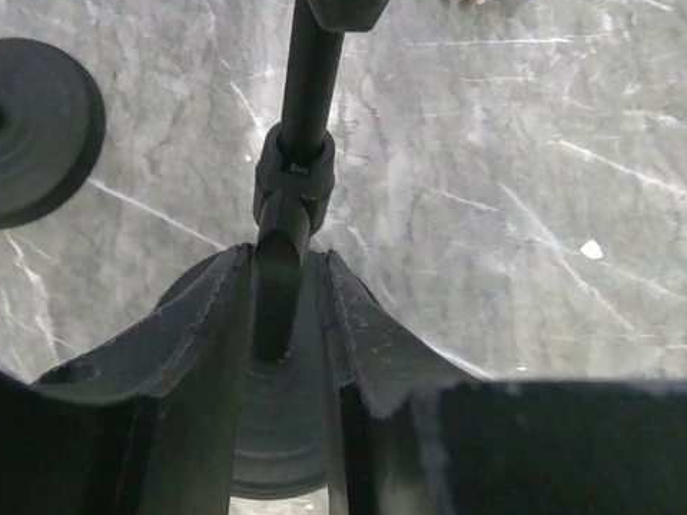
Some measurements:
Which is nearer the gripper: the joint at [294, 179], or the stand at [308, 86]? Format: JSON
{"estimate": "joint"}
